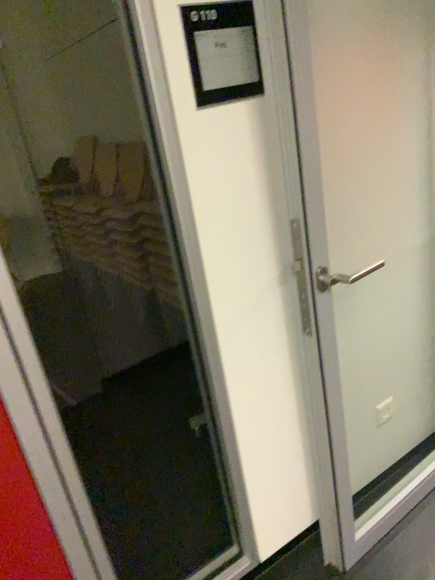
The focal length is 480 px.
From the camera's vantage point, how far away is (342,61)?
4.41ft

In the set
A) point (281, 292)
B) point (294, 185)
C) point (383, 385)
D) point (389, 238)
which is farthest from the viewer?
point (383, 385)

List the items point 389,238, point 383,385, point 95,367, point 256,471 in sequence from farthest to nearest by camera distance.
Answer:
point 95,367, point 383,385, point 389,238, point 256,471

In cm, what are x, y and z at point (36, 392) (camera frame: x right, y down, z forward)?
(-40, 24, 106)

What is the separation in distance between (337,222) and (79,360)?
7.20 ft

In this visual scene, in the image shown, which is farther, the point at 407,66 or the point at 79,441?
the point at 79,441

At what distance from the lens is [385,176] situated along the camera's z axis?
1.55 metres

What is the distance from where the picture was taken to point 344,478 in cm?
159

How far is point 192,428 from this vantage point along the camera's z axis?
2436mm

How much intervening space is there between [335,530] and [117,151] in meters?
2.12

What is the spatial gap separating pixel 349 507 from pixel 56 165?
2.07m

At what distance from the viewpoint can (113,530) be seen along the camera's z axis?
6.25 feet

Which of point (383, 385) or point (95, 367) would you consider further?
point (95, 367)

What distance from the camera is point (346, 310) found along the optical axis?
1589 mm

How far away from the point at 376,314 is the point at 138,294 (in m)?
1.72

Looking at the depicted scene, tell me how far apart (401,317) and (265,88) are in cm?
103

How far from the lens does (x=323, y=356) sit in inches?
53.0

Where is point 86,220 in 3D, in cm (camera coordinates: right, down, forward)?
(-72, -35, 268)

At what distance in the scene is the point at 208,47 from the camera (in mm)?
1107

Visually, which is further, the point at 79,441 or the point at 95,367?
the point at 95,367

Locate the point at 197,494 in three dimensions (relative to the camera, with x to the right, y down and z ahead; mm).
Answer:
(-81, 883, 2029)

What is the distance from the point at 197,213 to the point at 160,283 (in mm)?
2010

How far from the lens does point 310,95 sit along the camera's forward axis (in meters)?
1.10
